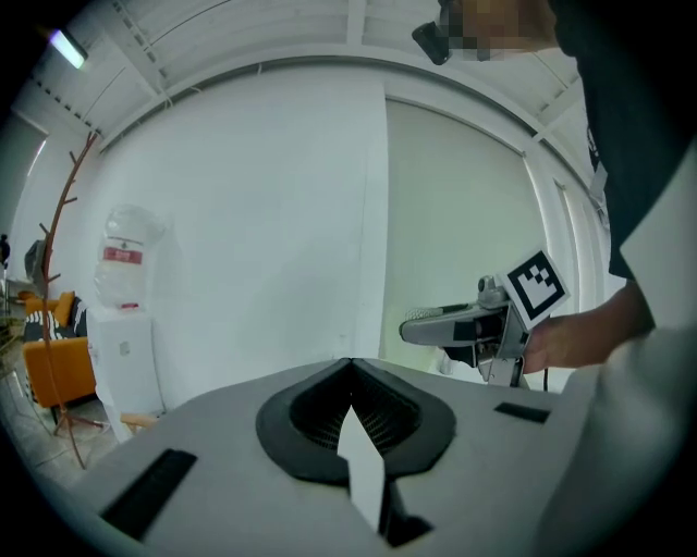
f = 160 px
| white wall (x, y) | (x=252, y=239) |
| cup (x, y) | Not in view. |
